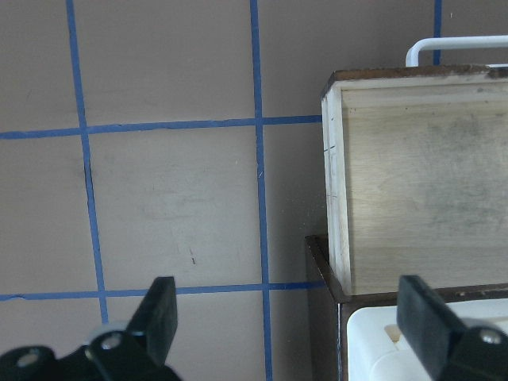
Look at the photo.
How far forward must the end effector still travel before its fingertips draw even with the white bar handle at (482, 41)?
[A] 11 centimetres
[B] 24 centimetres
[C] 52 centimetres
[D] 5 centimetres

[B] 24 centimetres

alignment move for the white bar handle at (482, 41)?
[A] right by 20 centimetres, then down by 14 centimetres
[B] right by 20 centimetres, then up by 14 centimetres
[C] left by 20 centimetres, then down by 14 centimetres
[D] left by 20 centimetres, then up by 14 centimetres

[B] right by 20 centimetres, then up by 14 centimetres

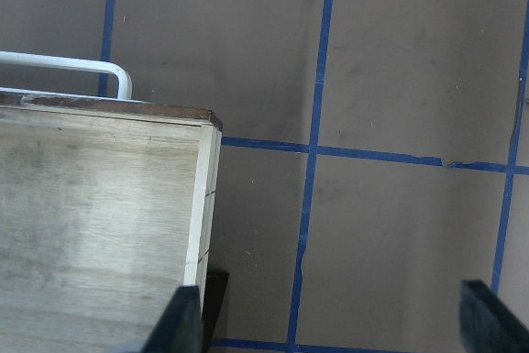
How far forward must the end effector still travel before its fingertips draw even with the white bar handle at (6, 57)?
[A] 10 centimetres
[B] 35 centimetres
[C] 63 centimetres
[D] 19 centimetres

[D] 19 centimetres

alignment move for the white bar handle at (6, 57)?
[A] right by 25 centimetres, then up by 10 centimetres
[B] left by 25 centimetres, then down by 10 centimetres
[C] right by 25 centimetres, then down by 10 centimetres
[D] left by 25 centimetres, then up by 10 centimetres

[D] left by 25 centimetres, then up by 10 centimetres

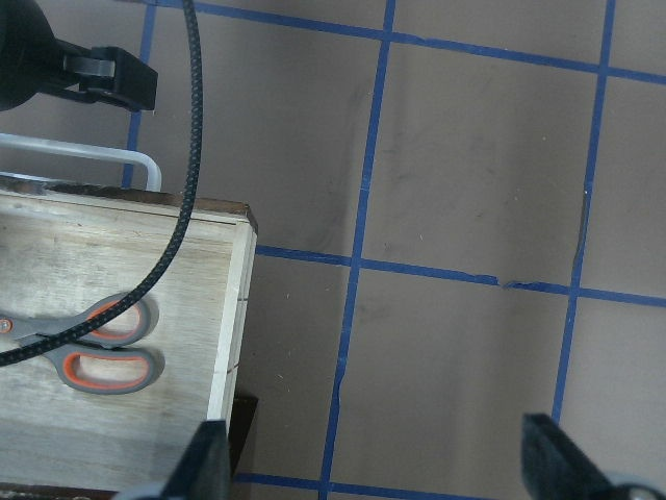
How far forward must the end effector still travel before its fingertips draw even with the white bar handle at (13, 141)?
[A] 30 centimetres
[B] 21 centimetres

[B] 21 centimetres

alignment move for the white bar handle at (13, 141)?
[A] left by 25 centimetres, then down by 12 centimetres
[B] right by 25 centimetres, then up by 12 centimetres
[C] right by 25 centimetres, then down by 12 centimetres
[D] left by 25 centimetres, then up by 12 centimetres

[D] left by 25 centimetres, then up by 12 centimetres

